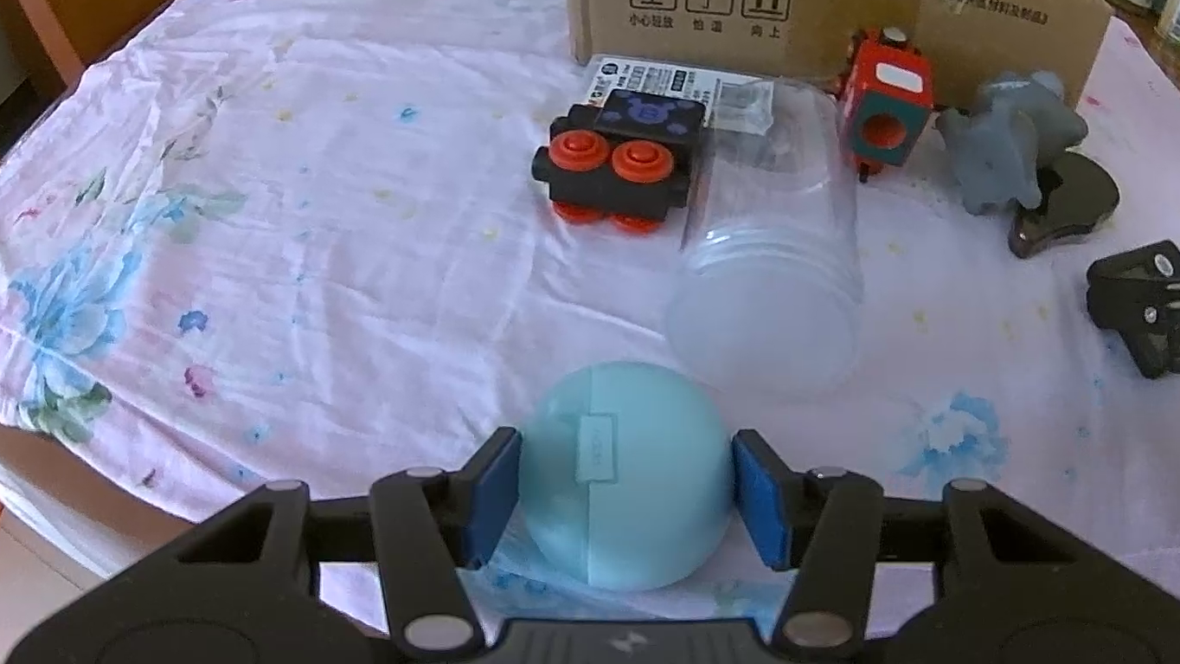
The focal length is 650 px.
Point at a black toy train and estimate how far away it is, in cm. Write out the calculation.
Position in the image: (619, 164)
Edges: (540, 147), (694, 171)
Apparent size = √((694 − 540)² + (171 − 147)²) = 156 px
True size ≈ 5.1 cm
Distance from the camera = focal length × true size ÷ apparent size = 650 × 5.1 ÷ 156 = 21.2 cm
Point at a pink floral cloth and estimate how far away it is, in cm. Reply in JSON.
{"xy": [291, 159], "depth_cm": 24.5}
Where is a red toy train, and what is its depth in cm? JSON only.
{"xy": [883, 99], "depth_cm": 20.4}
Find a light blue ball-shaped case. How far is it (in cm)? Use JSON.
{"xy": [628, 471], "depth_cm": 13.2}
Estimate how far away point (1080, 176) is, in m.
0.23
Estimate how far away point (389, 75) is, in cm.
28.5
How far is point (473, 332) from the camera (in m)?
0.19
